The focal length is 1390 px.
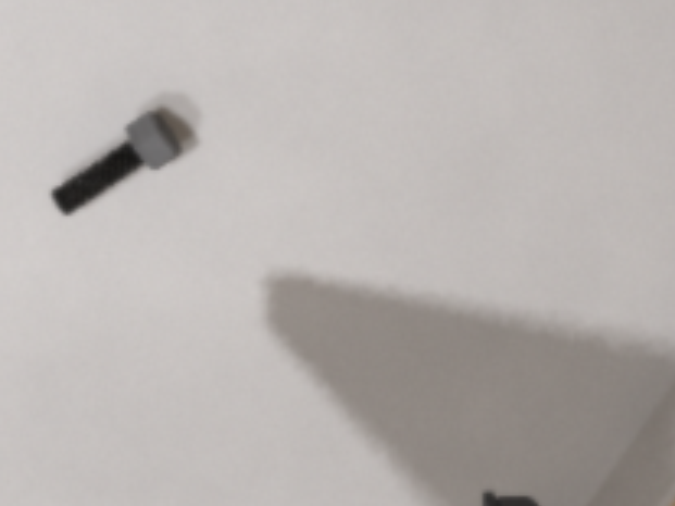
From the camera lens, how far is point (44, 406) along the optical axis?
285 mm

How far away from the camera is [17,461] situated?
29.0cm

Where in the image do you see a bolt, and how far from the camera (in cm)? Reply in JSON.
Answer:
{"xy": [122, 161], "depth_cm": 25.3}

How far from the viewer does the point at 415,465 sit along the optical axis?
306 mm

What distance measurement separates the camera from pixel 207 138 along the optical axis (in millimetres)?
261

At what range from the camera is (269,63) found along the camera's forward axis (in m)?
0.26
